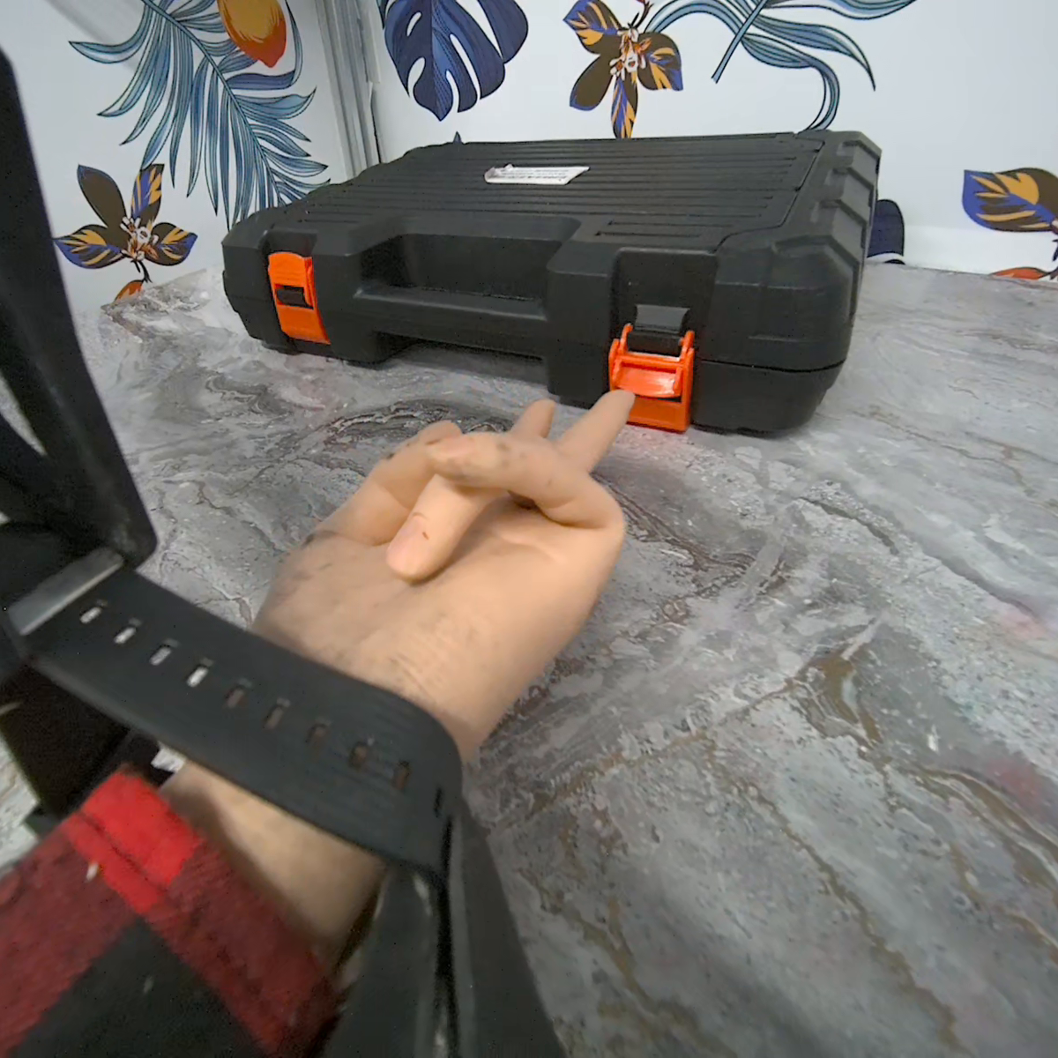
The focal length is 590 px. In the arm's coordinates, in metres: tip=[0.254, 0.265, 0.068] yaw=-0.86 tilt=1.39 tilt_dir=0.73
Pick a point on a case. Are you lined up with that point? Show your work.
Case: pixel (647, 262)
Spot straight below the gripper: (476, 997)
Gap right in the image ~ 0.088 m
Gap up in the image ~ 0.233 m
Image right, in the arm's axes = (cos(yaw), sin(yaw)) = (cos(-0.86), sin(-0.86)) = (0.652, -0.758)
Image up, in the arm's axes = (-sin(yaw), cos(yaw)) = (0.758, 0.652)
Move = gap right * image right + gap up * image up = 0.088 * (0.652, -0.758) + 0.233 * (0.758, 0.652) = (0.234, 0.085) m
Goal = tip + move = (0.254, 0.265) + (0.234, 0.085) = (0.488, 0.350) m
Distance to move = sqrt(0.234**2 + 0.085**2) = 0.249 m
Lined up (within 0.02 m)? 0.249 >= 0.02, so no
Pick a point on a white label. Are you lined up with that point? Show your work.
White label: pixel (512, 174)
Spot straight below the gripper: (476, 997)
Gap right in the image ~ 0.040 m
Gap up in the image ~ 0.398 m
Image right, in the arm's axes = (cos(yaw), sin(yaw)) = (cos(-0.86), sin(-0.86)) = (0.652, -0.758)
Image up, in the arm's axes = (-sin(yaw), cos(yaw)) = (0.758, 0.652)
Move = gap right * image right + gap up * image up = 0.040 * (0.652, -0.758) + 0.398 * (0.758, 0.652) = (0.328, 0.229) m
Goal = tip + move = (0.254, 0.265) + (0.328, 0.229) = (0.582, 0.494) m
Distance to move = sqrt(0.328**2 + 0.229**2) = 0.400 m
Lined up (within 0.02 m)? 0.400 >= 0.02, so no
